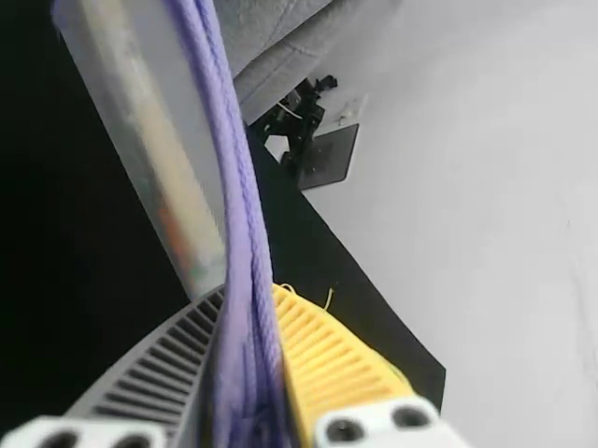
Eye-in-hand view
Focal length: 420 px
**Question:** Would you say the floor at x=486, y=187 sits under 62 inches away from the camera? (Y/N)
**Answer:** Y

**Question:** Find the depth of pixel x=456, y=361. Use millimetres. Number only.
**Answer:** 706

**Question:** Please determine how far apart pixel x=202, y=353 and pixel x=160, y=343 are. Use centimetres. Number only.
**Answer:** 1.0

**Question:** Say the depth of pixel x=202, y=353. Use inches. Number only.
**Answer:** 4.1

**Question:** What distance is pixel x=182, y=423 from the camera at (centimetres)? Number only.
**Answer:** 8.3

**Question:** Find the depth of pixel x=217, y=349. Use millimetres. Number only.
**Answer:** 104

